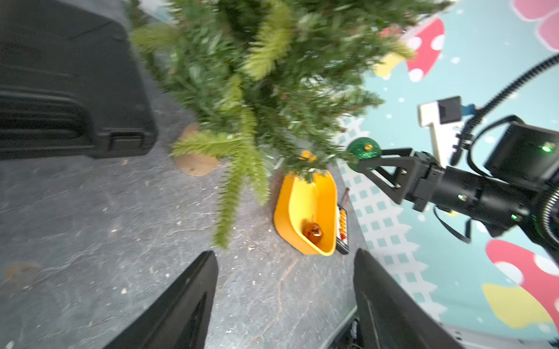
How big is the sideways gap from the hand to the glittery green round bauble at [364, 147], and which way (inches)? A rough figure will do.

right: 5

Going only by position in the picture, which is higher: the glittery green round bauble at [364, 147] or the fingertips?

the glittery green round bauble at [364, 147]

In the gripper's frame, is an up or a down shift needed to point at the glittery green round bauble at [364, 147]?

down

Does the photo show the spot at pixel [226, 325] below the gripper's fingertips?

yes

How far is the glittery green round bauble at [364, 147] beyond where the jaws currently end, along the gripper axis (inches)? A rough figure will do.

9

